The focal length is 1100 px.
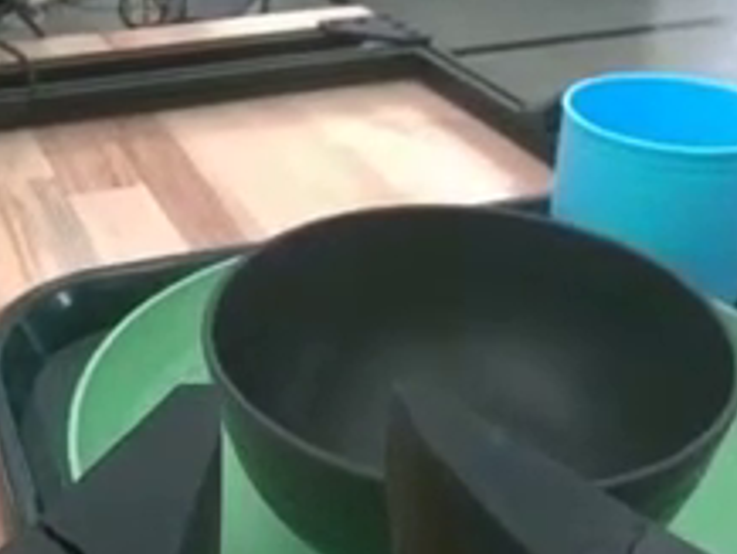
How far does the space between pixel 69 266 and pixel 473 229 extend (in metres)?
0.22

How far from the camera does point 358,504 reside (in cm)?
27.7

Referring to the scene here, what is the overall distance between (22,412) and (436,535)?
0.34 metres

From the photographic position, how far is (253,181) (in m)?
0.62

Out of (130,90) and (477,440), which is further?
(130,90)

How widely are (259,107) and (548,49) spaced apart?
3.04m

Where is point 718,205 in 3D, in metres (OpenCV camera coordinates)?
(0.134, -0.029, 0.457)

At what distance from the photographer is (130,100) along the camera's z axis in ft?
2.29

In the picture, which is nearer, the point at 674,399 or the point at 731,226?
the point at 674,399

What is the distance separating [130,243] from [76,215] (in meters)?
0.04

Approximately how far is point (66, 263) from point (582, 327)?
0.26 m

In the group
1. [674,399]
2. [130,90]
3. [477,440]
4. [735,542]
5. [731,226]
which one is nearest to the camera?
[477,440]

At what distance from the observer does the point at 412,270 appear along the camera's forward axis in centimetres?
39.0

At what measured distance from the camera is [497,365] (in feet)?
1.26

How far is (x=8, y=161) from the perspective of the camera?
623 mm

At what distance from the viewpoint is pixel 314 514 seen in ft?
0.96

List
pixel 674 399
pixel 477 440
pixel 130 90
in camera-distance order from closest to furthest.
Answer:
pixel 477 440
pixel 674 399
pixel 130 90

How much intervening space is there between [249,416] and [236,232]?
0.28 metres

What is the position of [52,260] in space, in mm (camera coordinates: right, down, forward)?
(-155, -8, 524)

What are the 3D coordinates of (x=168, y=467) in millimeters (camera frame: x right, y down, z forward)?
(-15, 14, 83)

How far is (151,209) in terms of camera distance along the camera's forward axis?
580mm

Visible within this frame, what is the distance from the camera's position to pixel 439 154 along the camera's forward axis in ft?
2.19

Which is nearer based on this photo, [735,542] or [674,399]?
[674,399]
